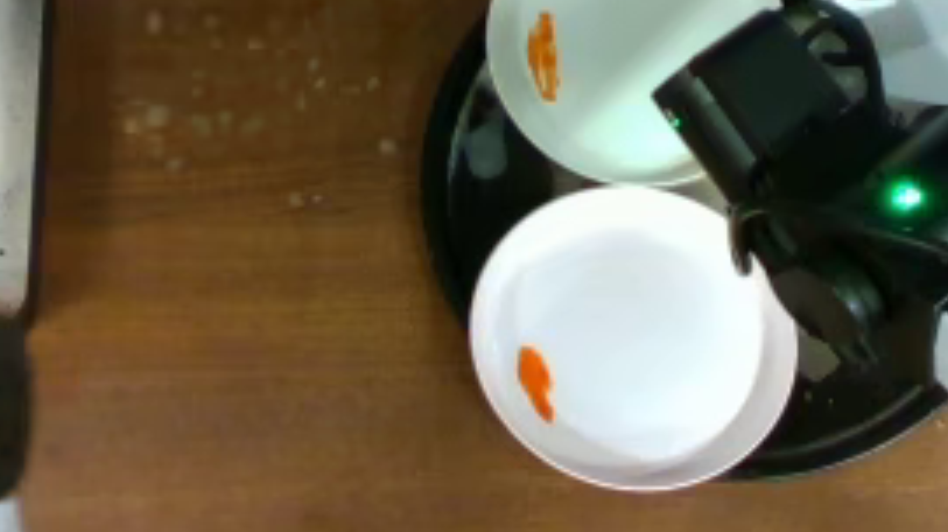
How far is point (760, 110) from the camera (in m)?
0.584
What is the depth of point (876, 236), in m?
0.518
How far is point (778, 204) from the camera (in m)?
0.601
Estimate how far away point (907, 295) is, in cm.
50.9
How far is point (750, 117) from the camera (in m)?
0.583
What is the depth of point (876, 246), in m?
0.516
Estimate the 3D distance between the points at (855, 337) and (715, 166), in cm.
10.7
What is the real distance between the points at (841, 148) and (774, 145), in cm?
2.5
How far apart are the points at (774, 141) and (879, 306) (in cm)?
8.2
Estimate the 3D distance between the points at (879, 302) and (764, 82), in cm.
10.0
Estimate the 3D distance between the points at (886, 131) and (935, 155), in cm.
5.5
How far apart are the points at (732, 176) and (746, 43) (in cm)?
5.4
